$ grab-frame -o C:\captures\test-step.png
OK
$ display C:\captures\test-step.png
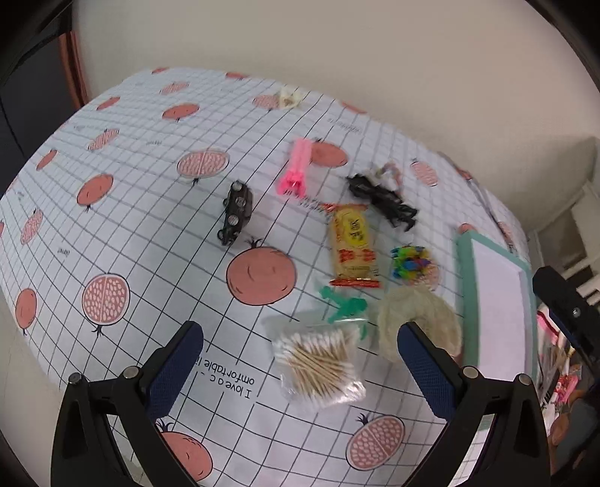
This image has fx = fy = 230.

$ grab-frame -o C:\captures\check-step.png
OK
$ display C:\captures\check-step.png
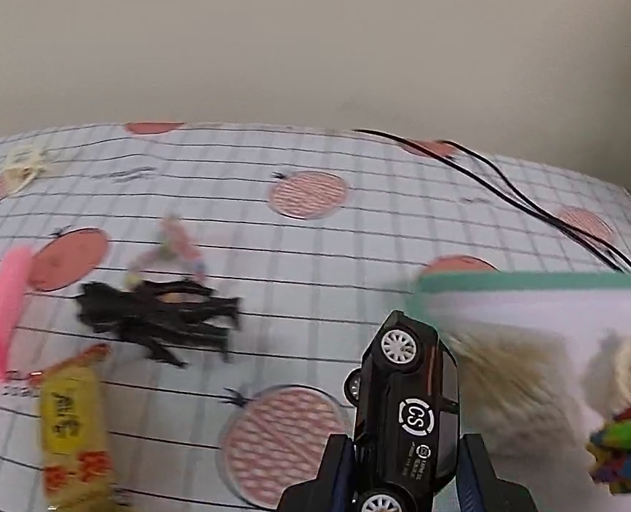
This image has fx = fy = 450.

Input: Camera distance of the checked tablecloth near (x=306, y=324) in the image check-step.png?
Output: 0.265 meters
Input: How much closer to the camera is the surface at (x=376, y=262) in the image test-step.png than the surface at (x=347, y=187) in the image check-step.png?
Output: 0.119 meters
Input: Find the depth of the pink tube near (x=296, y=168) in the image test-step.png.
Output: 0.270 meters
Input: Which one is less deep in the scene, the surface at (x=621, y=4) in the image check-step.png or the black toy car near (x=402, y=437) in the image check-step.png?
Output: the black toy car near (x=402, y=437) in the image check-step.png
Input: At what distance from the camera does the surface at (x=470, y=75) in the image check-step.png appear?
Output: 0.448 meters
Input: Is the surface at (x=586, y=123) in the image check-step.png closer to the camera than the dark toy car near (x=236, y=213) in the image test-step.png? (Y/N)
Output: N
